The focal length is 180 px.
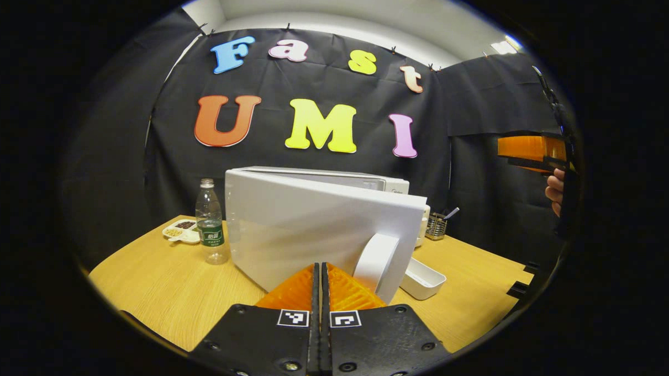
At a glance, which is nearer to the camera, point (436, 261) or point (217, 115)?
point (436, 261)

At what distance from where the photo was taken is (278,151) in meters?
0.724

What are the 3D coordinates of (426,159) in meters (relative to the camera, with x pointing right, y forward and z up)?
(0.519, 0.893, 0.183)

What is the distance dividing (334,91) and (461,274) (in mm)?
988

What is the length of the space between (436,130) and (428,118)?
0.091m

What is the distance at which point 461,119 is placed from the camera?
88.2 centimetres

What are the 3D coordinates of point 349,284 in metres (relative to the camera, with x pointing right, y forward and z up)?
(0.011, 0.101, -0.073)

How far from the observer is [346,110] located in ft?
2.657

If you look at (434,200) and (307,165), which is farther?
(434,200)

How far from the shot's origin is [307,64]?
0.716 m

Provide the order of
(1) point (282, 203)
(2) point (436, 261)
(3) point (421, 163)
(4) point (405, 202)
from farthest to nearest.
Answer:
1. (3) point (421, 163)
2. (2) point (436, 261)
3. (1) point (282, 203)
4. (4) point (405, 202)

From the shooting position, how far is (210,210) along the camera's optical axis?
28.9 cm

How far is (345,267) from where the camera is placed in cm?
14.6

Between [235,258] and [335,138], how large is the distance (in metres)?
0.703

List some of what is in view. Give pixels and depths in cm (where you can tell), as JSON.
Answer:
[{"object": "clear water bottle", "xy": [210, 221]}, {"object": "spoon", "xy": [453, 213], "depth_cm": 52.6}, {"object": "divided snack tray", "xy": [182, 232], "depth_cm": 35.5}]

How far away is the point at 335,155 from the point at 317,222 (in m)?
0.691

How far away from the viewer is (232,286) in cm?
23.9

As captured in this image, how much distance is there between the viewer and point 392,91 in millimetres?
859
